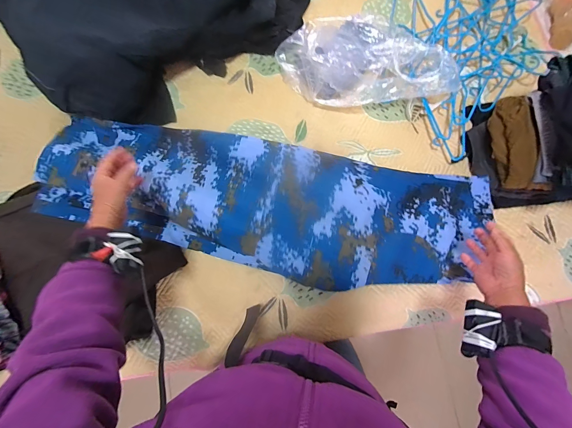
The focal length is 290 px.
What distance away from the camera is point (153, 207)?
663 millimetres

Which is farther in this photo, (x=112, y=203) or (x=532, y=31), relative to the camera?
(x=532, y=31)

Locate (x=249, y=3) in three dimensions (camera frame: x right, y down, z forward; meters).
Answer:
(-0.089, -0.512, 0.695)

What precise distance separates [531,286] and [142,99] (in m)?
1.045

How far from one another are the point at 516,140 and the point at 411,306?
0.421 meters

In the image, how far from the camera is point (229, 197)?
615 millimetres

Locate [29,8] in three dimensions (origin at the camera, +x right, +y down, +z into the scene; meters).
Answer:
(-0.584, -0.470, 0.653)

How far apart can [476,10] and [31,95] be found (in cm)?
124.3

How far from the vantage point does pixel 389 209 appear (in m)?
0.629

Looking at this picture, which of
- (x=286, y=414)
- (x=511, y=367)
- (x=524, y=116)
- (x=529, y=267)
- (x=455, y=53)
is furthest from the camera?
(x=455, y=53)

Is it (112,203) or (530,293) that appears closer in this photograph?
(112,203)

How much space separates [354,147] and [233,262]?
0.414m

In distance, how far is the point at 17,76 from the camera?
762 millimetres

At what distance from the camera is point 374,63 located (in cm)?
70.6

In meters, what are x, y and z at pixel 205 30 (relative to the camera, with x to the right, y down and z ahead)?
(-0.193, -0.441, 0.685)

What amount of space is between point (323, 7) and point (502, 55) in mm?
497

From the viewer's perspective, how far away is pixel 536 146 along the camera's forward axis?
0.600 metres

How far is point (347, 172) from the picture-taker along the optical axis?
62.6cm

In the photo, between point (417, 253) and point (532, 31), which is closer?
point (417, 253)

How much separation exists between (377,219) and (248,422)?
18.75 inches

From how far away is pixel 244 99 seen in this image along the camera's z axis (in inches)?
29.94

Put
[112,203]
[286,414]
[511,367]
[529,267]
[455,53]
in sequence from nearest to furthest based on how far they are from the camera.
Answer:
[286,414], [511,367], [112,203], [529,267], [455,53]

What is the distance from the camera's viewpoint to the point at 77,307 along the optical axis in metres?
0.358
